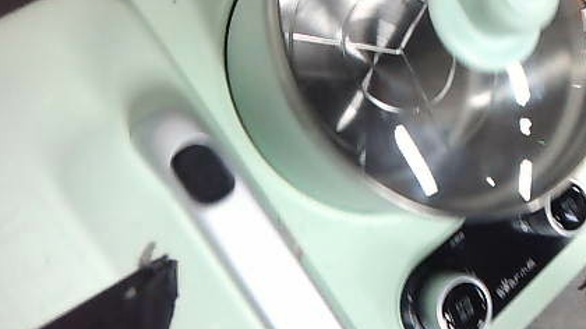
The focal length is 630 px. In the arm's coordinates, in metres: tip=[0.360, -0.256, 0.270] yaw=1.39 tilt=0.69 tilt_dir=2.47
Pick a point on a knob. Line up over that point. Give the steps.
Knob: pixel (455, 301)
Where the gripper would land: (274, 275)
Gap right in the picture ≈ 0.102 m
Gap up in the picture ≈ -0.013 m
Picture right, in the arm's axes = (cos(yaw), sin(yaw)) = (cos(1.39), sin(1.39)) = (0.180, 0.984)
Picture up, in the arm's axes = (-sin(yaw), cos(yaw)) = (-0.984, 0.180)
Move = gap right × picture right + gap up × picture up = 0.102 × (0.180, 0.984) + (-0.013) × (-0.984, 0.180) = (0.031, 0.098) m
New position = tip + move = (0.360, -0.256) + (0.031, 0.098) = (0.391, -0.158) m
Length of the move = √(0.031² + 0.098²) = 0.103 m
Lined up before the move (within 0.02 m)? 0.103 ≥ 0.02, so no
